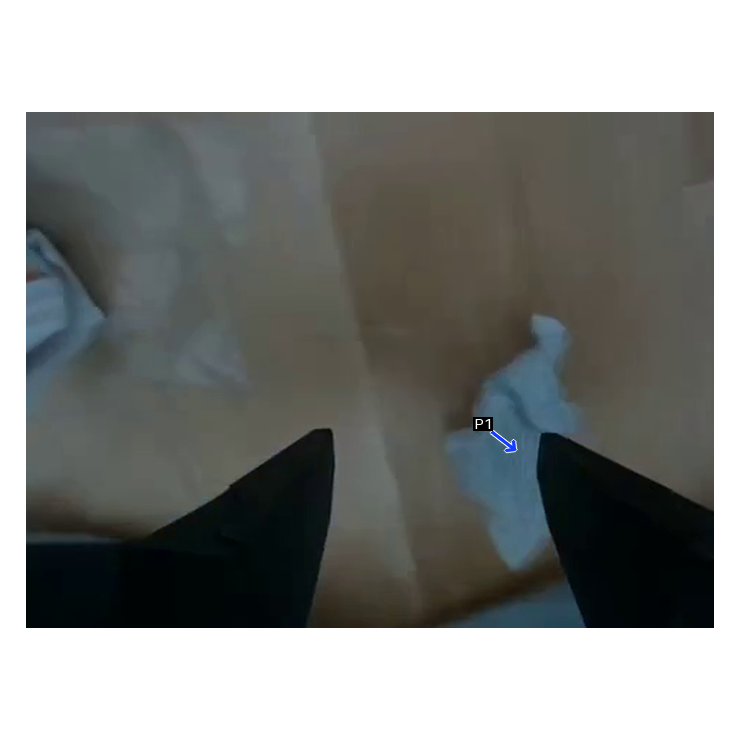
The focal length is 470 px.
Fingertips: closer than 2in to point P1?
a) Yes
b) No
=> a
